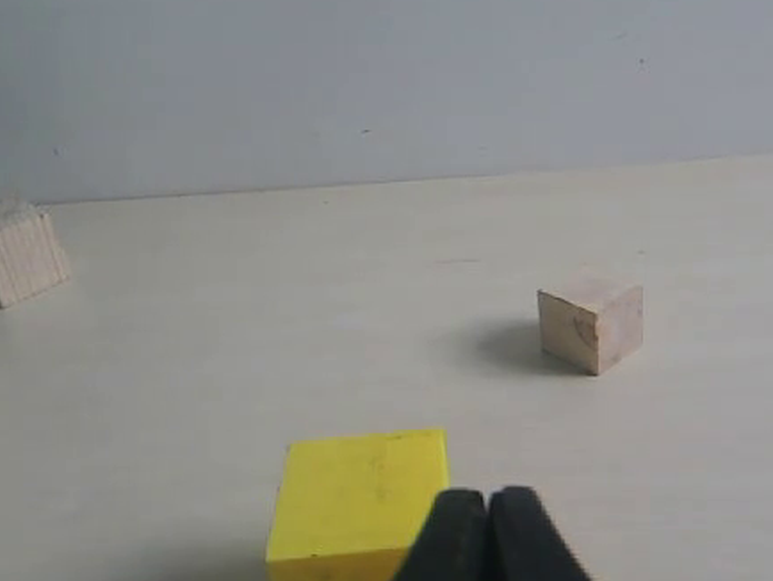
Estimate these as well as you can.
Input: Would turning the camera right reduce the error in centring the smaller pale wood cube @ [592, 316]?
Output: yes
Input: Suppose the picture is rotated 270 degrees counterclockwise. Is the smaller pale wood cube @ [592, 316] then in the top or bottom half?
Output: bottom
